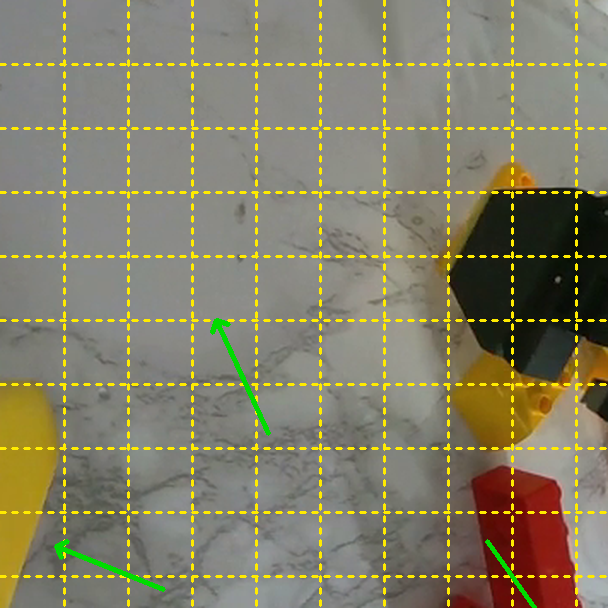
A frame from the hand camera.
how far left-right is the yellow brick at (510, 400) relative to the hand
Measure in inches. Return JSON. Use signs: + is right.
{"right_in": 1.9}
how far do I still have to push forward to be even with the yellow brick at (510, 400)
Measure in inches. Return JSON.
{"result_in": 5.2}
